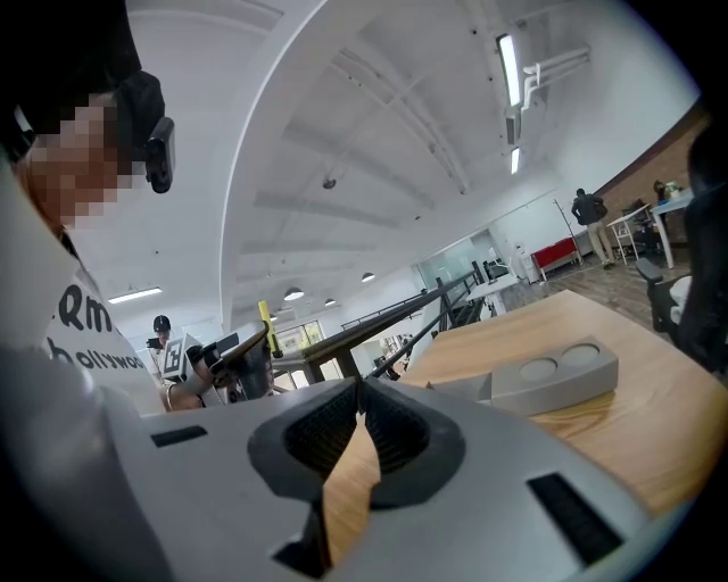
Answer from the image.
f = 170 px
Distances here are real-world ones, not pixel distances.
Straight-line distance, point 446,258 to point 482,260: 4.0 feet.
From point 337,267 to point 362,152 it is 13.6 feet.
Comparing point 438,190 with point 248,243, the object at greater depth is point 438,190.
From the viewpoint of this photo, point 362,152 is 7.4 feet away.
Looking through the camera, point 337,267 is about 20.0 feet away.
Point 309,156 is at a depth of 6.6 feet.
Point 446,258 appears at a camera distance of 18.6 feet.
